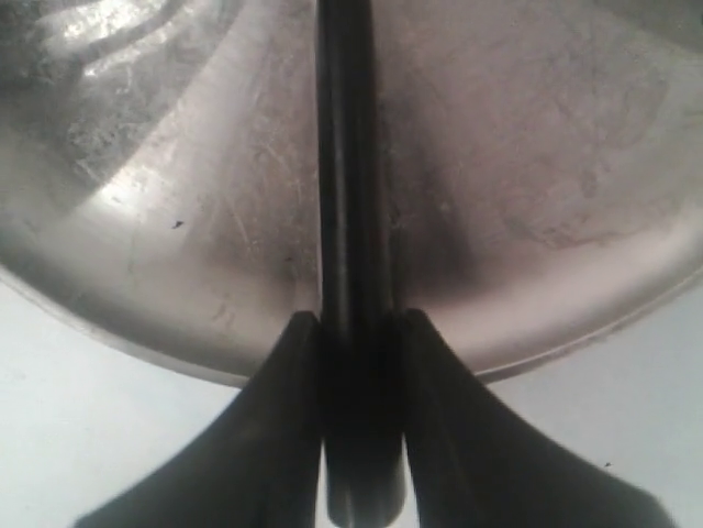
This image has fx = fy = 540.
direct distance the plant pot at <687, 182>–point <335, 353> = Not in this picture.
larger camera distance point <423, 347> or point <199, 452> = Point <423, 347>.
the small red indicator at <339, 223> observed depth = Not in view.
depth of the plate at <527, 164> = 140 millimeters.
point <203, 408> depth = 159 millimeters.
